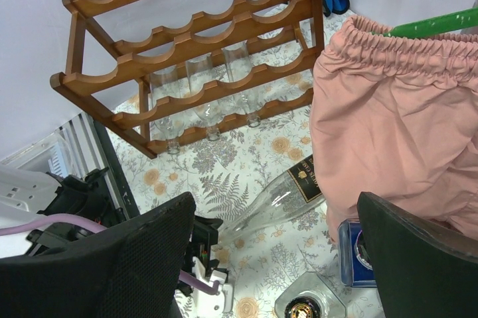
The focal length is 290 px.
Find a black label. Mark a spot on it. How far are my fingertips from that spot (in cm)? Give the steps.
Where the fingertips would meet: at (277, 197), depth ~ 14.9 cm
Black label: at (302, 172), depth ~ 50.9 cm
Forward = object depth - fingertip depth = 50.9 - 14.9 = 36.0 cm
Right of the fingertips ~ 4.2 cm
Down from the fingertips ~ 0.0 cm
Total distance = sqrt(forward**2 + right**2 + down**2) = sqrt(36.0**2 + 4.2**2 + 0.0**2) = 36.2 cm
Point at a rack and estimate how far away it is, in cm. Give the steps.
Location: (76, 84)
Opposite edges: (50, 79), (277, 79)
Size in the image = 277 - 50 = 227 px
True size ~ 36.6 cm
Distance = focal length * true size / size in the image = 290 * 36.6 / 227 = 46.8 cm
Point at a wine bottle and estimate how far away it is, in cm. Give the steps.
Location: (291, 195)
Opposite edges: (261, 193), (281, 223)
Size in the image = sqrt((281 - 261)**2 + (223 - 193)**2) = 36 px
True size ~ 7.5 cm
Distance = focal length * true size / size in the image = 290 * 7.5 / 36 = 60.4 cm
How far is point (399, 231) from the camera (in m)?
0.101
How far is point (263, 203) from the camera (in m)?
0.580
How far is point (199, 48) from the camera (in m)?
0.442
